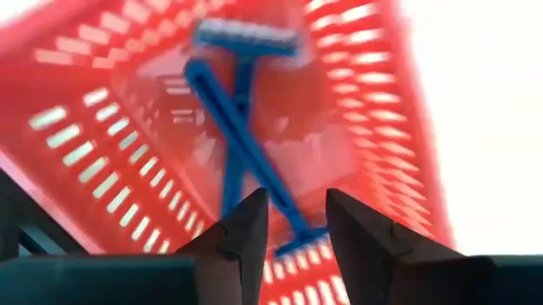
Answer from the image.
- From where this photo was taken, how far away is the red basket at (127, 161)?
- ~12.1 centimetres
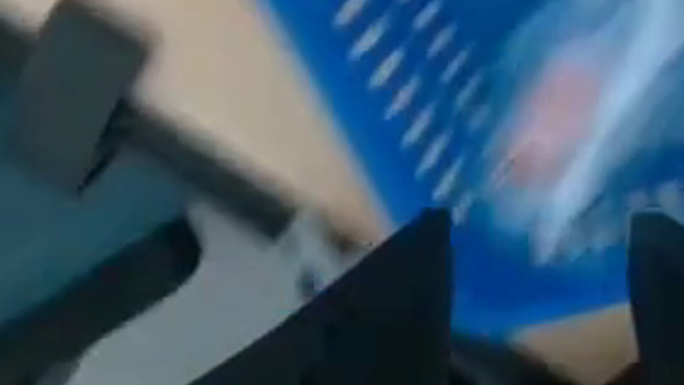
- From where this photo was taken, how far away is pixel (436, 244)?
- ~9.3 centimetres
